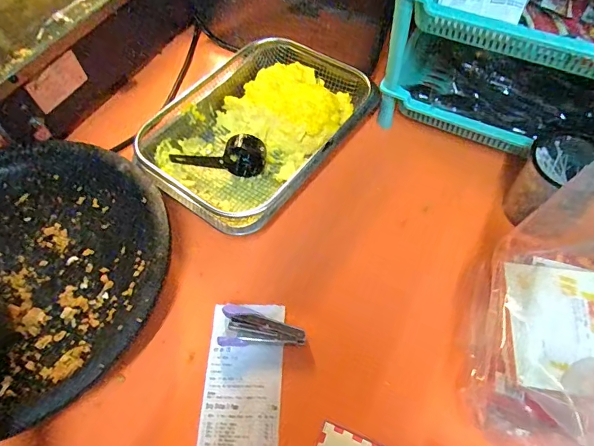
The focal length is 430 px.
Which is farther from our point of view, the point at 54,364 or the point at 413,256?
the point at 413,256

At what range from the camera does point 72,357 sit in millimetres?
413

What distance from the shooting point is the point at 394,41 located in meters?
0.518

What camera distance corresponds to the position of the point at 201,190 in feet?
1.848

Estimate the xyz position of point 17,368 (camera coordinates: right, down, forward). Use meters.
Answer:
(-0.270, 0.140, 0.412)

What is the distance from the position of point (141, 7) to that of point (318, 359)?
1.881 ft

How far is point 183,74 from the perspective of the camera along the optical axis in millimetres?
714

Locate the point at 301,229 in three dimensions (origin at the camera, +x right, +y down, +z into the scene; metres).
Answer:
(0.006, 0.008, 0.547)

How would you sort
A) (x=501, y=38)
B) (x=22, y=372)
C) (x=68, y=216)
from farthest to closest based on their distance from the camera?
(x=68, y=216)
(x=501, y=38)
(x=22, y=372)

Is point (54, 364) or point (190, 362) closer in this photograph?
point (54, 364)

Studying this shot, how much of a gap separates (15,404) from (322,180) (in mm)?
418

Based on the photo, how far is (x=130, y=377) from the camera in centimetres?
44.4

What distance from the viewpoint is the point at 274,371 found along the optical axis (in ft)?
1.455

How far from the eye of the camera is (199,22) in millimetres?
733

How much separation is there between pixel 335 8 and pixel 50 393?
29.67 inches

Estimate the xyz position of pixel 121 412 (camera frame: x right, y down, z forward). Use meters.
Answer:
(-0.176, 0.190, 0.427)

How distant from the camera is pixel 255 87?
1.970 ft

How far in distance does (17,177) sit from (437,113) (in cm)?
54.8

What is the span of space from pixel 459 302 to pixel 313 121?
29.8 centimetres

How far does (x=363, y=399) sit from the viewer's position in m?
0.436

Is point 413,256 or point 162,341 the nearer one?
point 162,341

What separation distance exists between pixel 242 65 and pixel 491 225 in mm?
414

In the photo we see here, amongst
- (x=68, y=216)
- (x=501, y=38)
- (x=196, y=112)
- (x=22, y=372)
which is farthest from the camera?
(x=196, y=112)
